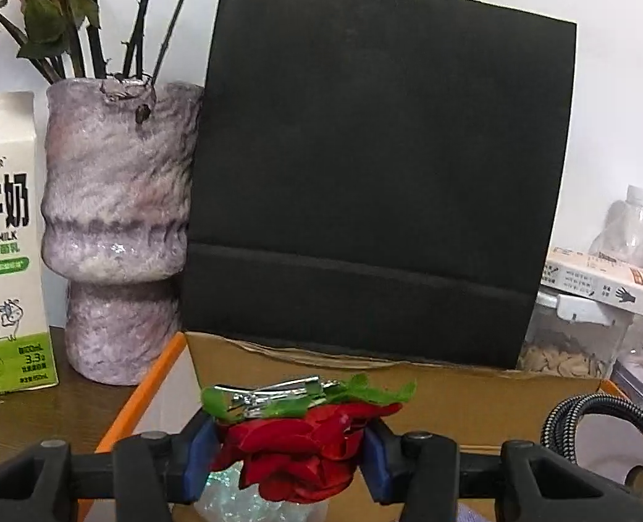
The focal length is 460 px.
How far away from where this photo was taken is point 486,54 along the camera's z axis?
0.906ft

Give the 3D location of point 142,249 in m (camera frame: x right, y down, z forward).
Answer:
(-0.126, -0.009, 0.310)

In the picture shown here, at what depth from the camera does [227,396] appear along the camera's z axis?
0.434ft

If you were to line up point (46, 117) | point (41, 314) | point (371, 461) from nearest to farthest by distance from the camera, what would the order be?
point (371, 461) → point (41, 314) → point (46, 117)

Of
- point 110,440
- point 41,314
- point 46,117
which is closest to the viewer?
point 110,440

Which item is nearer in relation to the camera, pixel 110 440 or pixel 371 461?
pixel 371 461

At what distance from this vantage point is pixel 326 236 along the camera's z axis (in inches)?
12.31

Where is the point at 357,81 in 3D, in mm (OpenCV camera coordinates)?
(25, -119, 289)

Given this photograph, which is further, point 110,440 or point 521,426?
point 521,426

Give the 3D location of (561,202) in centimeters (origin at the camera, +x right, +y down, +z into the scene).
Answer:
(24.1, -6.2, 41.7)

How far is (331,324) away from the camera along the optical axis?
324 millimetres

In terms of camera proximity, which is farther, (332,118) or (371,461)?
(332,118)

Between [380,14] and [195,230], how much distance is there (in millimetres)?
196

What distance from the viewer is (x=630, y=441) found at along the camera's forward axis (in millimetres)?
257

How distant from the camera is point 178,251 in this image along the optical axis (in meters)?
0.331

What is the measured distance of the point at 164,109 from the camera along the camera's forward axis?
0.295 m

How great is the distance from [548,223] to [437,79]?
12.4cm

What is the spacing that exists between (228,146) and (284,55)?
0.073 meters

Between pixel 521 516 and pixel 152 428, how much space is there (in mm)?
206

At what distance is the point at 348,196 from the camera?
306mm

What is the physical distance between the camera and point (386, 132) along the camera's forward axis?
0.295 metres

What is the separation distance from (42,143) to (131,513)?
13.29 inches

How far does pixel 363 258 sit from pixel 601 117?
1.007 ft
